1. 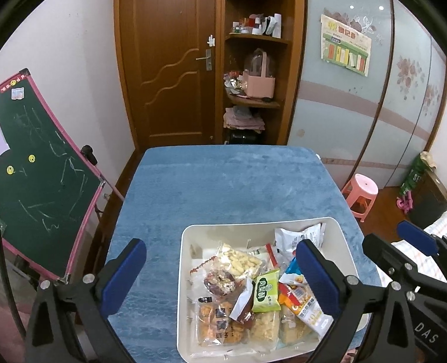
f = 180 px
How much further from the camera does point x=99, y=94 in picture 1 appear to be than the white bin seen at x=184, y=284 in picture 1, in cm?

73.3 cm.

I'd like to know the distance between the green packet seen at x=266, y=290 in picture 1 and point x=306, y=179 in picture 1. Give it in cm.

40.9 cm.

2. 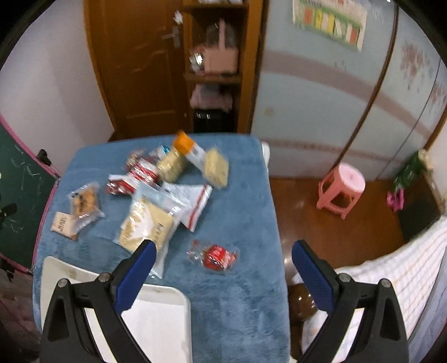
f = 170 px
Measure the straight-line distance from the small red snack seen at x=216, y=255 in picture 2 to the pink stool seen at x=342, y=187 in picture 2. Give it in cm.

102.1 cm.

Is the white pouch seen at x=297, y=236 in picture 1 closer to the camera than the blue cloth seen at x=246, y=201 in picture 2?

Yes.

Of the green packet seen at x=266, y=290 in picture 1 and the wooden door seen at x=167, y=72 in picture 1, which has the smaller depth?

The green packet.

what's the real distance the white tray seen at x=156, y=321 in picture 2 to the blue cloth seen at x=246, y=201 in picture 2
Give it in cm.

30.8 cm.

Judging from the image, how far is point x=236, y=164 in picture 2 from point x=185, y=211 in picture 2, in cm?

19.2 cm.

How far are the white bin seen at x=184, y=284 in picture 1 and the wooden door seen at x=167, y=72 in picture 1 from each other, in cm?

156.6 cm.

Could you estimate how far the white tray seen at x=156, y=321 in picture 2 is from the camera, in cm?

22.1 cm.

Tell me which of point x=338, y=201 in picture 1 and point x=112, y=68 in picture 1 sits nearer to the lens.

Point x=338, y=201 in picture 1.

